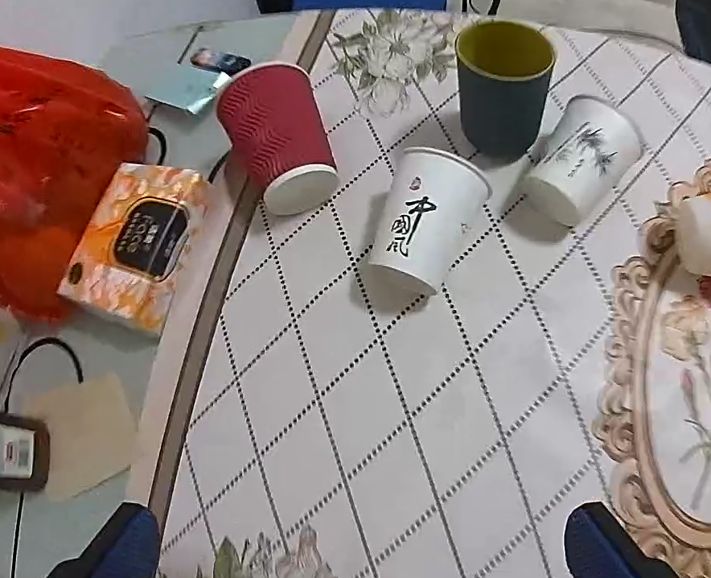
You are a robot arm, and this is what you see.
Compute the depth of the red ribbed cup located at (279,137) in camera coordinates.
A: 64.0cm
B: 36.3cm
B
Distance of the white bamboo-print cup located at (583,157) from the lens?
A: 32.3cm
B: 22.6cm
A
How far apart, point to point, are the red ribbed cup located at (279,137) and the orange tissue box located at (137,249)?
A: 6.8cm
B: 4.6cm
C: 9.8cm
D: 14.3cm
D
